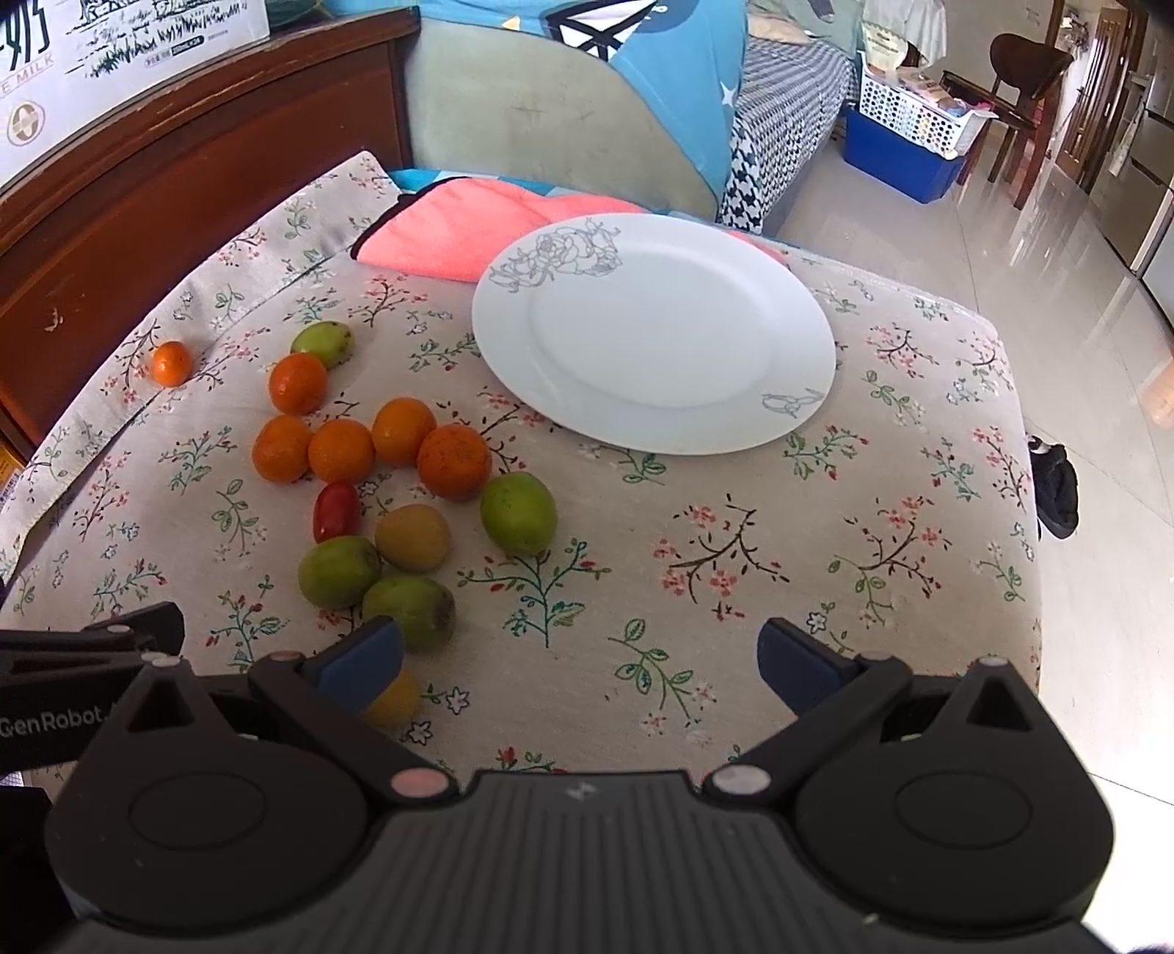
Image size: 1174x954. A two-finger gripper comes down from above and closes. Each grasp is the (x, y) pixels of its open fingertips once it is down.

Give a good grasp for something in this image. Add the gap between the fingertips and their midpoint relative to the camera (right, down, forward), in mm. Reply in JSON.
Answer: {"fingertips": [[461, 535], [582, 520]], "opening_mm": 50, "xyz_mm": [-24, 14, 221]}

